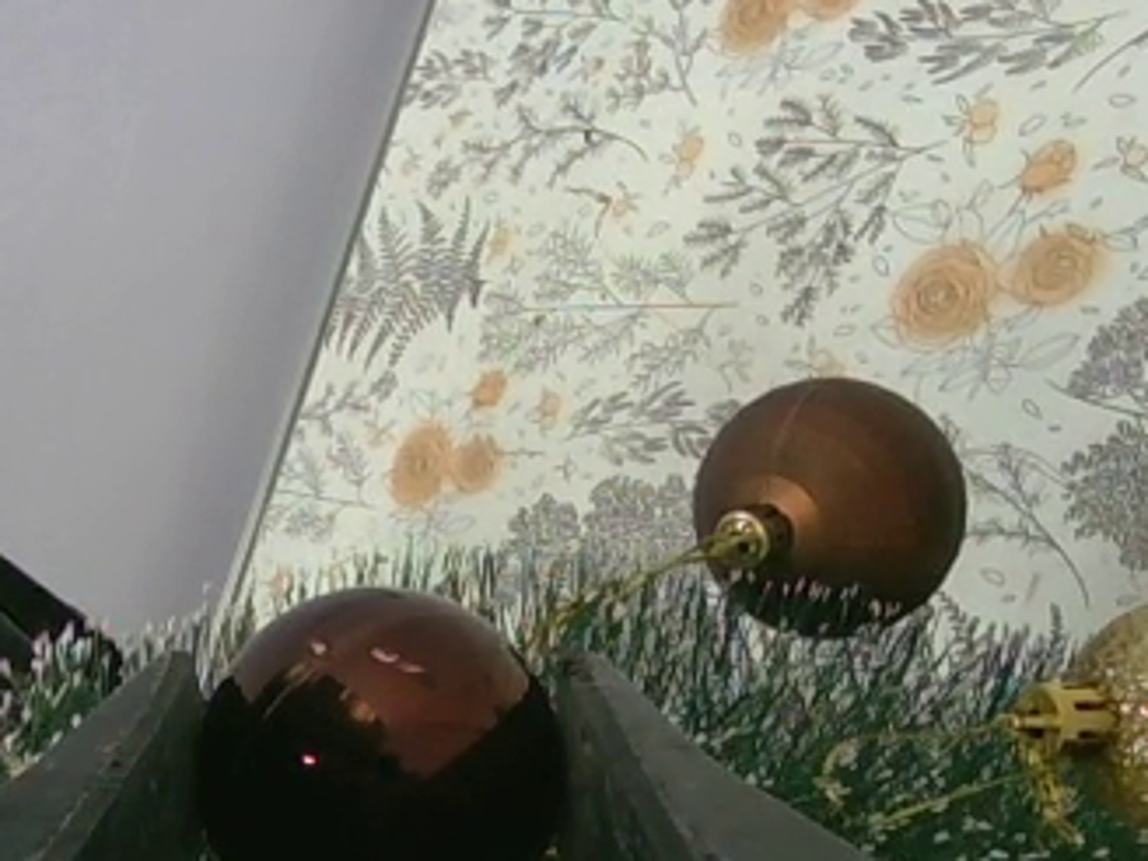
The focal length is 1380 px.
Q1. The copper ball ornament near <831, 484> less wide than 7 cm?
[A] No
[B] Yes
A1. B

